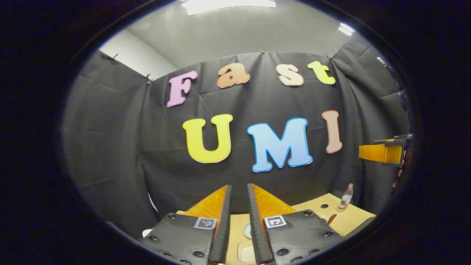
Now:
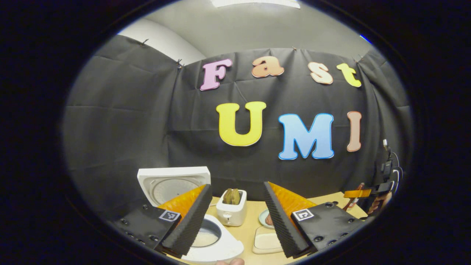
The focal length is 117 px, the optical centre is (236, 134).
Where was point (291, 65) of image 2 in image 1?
[258, 70]
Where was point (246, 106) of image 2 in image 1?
[212, 120]
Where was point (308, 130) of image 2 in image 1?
[280, 138]
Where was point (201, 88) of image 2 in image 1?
[168, 105]
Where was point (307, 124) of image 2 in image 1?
[278, 132]
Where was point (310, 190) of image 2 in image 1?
[293, 197]
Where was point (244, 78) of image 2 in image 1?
[209, 90]
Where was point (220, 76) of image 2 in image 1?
[186, 90]
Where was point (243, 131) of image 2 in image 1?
[212, 147]
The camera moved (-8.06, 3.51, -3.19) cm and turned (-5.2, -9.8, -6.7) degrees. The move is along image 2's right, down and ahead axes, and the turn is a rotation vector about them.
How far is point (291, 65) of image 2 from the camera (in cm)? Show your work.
Same point in image 1: (258, 70)
Lens distortion: too large to triangulate
Depth ≈ 68.5 cm
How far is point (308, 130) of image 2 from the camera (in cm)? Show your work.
Same point in image 1: (280, 138)
Lens distortion: too large to triangulate
Depth ≈ 63.8 cm
